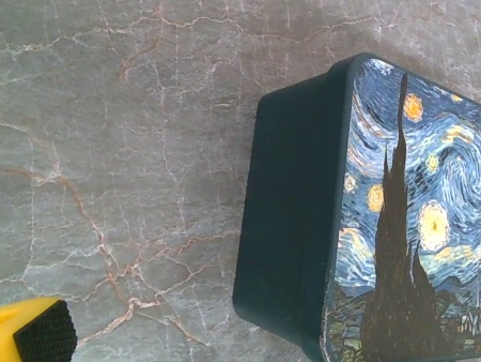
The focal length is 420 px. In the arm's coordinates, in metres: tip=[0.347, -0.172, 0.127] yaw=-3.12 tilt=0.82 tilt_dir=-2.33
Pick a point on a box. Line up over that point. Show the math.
Box: pixel (439, 215)
Where the gripper would land: (126, 261)
Error right in the image ≈ 0.119 m
Error up in the image ≈ 0.018 m
Image right, in the arm's axes = (cos(yaw), sin(yaw)) = (cos(-3.12), sin(-3.12)) = (-1.000, -0.022)
Image up, in the arm's axes = (-sin(yaw), cos(yaw)) = (0.022, -1.000)
Move = error right * image right + error up * image up = 0.119 * (-1.000, -0.022) + 0.018 * (0.022, -1.000) = (-0.119, -0.021) m
Target = tip + move = (0.347, -0.172) + (-0.119, -0.021) = (0.228, -0.193) m
Distance to move = sqrt((-0.119)^2 + (-0.021)^2) = 0.121 m
Already lined up (within 0.02 m)? 0.121 >= 0.02, so no
